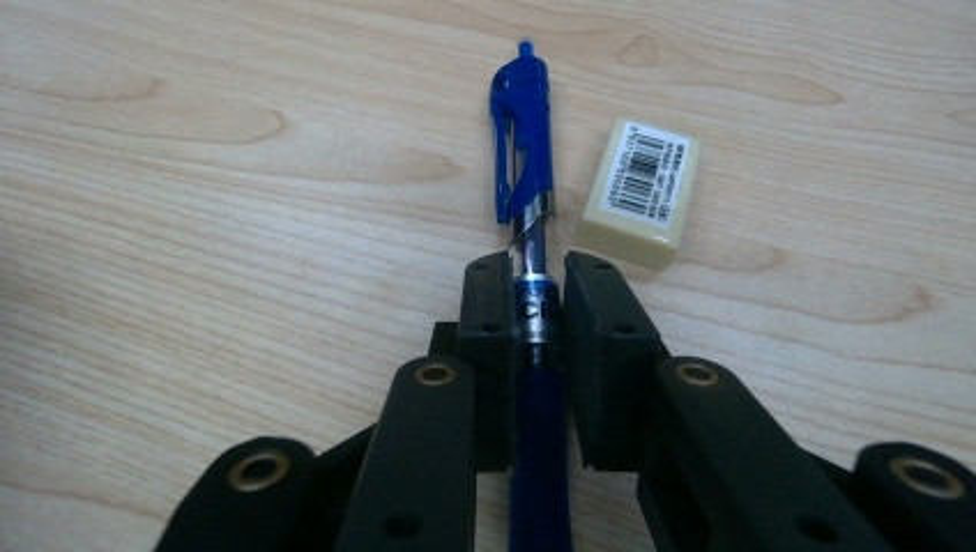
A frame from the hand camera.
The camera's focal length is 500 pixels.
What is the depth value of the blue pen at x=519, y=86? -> Roughly 12.1 centimeters from the viewpoint.
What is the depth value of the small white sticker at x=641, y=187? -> Roughly 11.4 centimeters from the viewpoint.
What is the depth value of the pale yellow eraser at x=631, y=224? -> Roughly 11.0 centimeters from the viewpoint.
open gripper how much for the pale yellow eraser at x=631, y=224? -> Roughly 2.1 centimeters.
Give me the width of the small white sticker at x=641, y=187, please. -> The small white sticker at x=641, y=187: about 1.6 centimeters.
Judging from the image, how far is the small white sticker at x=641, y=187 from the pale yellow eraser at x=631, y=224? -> That's roughly 1.0 centimeters.
